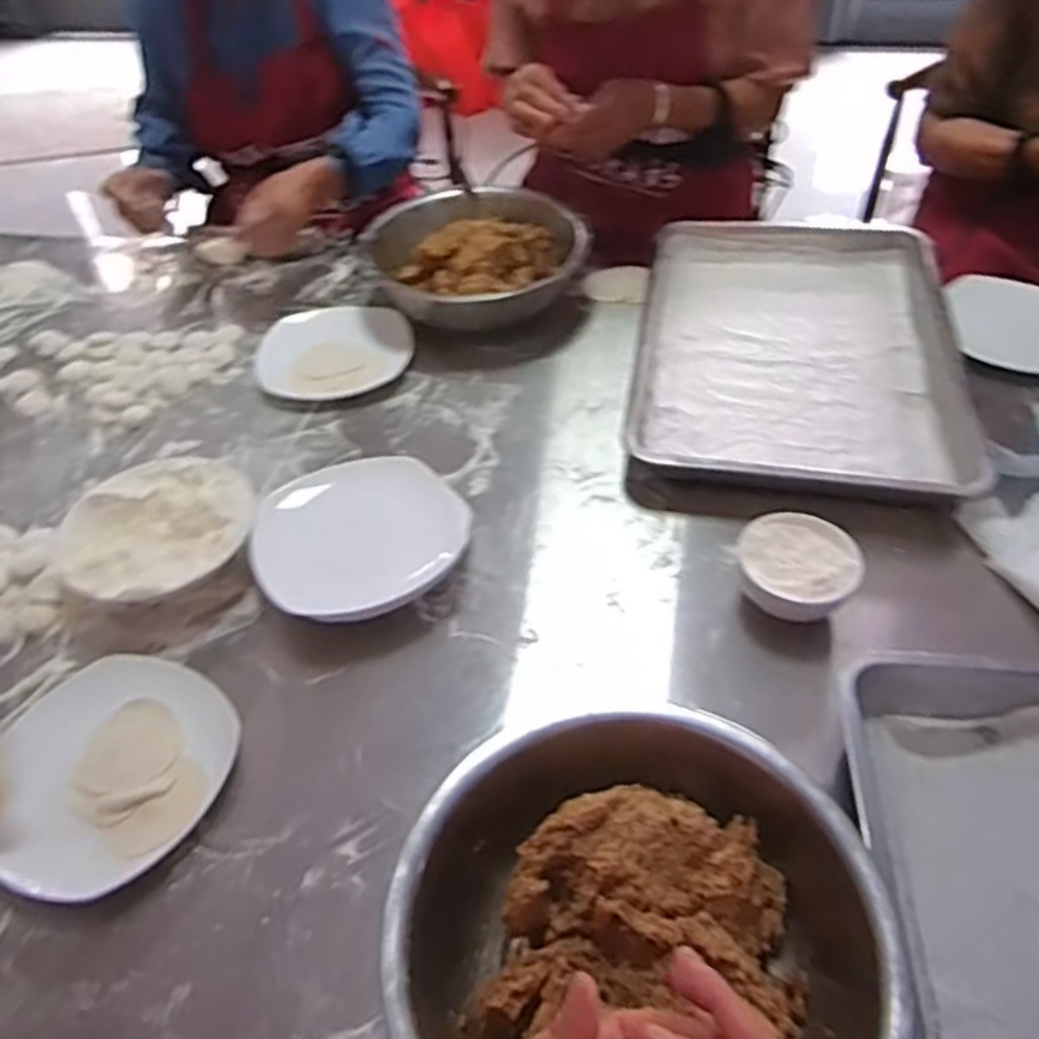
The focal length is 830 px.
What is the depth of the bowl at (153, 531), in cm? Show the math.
Edges: (54, 572), (254, 495)
Physical size ≈ 19.4 cm
Size in the image = √((254 − 54)² + (572 − 495)²) = 214 px
Depth = focal length × physical size / size in the image = 830 × 19.4 / 214 = 75.2 cm
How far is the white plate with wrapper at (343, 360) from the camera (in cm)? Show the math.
Edges: (253, 364), (414, 344)
Physical size ≈ 18.8 cm
Size in the image = √((414 − 253)² + (364 − 344)²) = 162 px
Depth = focal length × physical size / size in the image = 830 × 18.8 / 162 = 96.3 cm
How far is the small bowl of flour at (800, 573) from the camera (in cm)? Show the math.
Edges: (737, 566), (865, 566)
Physical size ≈ 10.7 cm
Size in the image = 865 − 737 = 128 px
Depth = focal length × physical size / size in the image = 830 × 10.7 / 128 = 69.4 cm
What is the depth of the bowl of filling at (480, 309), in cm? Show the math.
Edges: (363, 258), (590, 236)
Physical size ≈ 28.3 cm
Size in the image = √((590 − 363)² + (258 − 236)²) = 228 px
Depth = focal length × physical size / size in the image = 830 × 28.3 / 228 = 103.0 cm
